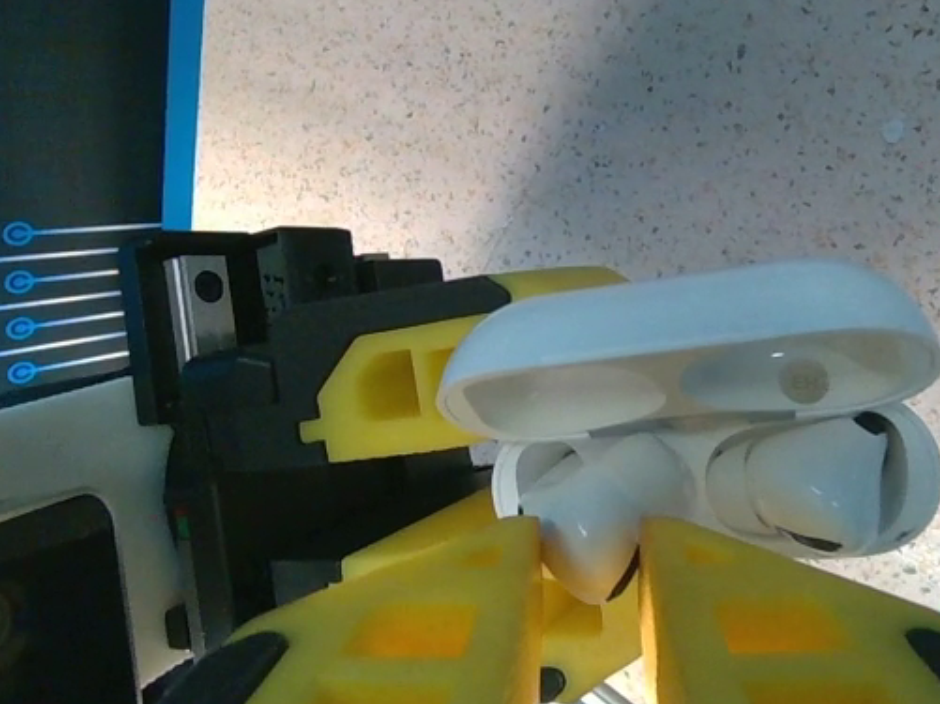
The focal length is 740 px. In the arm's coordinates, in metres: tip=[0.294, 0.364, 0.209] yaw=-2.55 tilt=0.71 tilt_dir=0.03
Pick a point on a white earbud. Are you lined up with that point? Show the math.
White earbud: at (608, 519)
Spot straight below the gripper: (591, 554)
Error right in the image ≈ 0.003 m
Error up in the image ≈ 0.006 m
Image right, in the arm's axes = (cos(yaw), sin(yaw)) = (cos(-2.55), sin(-2.55)) = (-0.830, -0.558)
Image up, in the arm's axes = (-sin(yaw), cos(yaw)) = (0.558, -0.830)
Move = error right · image right + error up · image up = 0.003 · (-0.830, -0.558) + 0.006 · (0.558, -0.830) = (0.001, -0.007) m
Goal = tip + move = (0.294, 0.364) + (0.001, -0.007) = (0.295, 0.357) m
Length of the move = √(0.001² + (-0.007)²) = 0.007 m
Lined up (within 0.02 m)? 0.007 < 0.02, so yes
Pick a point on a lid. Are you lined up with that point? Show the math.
Lid: at (691, 340)
Spot straight below the gripper: (591, 554)
Error right in the image ≈ 0.015 m
Error up in the image ≈ 0.029 m
Image right, in the arm's axes = (cos(yaw), sin(yaw)) = (cos(-2.55), sin(-2.55)) = (-0.830, -0.558)
Image up, in the arm's axes = (-sin(yaw), cos(yaw)) = (0.558, -0.830)
Move = error right · image right + error up · image up = 0.015 · (-0.830, -0.558) + 0.029 · (0.558, -0.830) = (0.004, -0.032) m
Goal = tip + move = (0.294, 0.364) + (0.004, -0.032) = (0.298, 0.332) m
Length of the move = √(0.004² + (-0.032)²) = 0.032 m
Lined up (within 0.02 m)? 0.032 ≥ 0.02, so no
